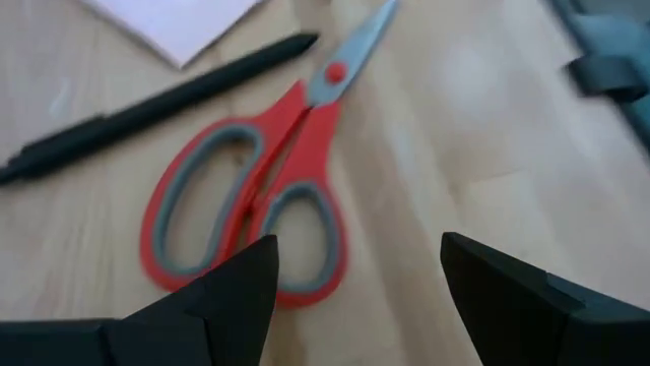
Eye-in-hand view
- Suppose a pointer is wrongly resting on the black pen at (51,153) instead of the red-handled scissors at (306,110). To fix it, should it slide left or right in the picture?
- right
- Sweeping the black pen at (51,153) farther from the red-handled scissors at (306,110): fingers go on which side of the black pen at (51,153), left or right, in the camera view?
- right
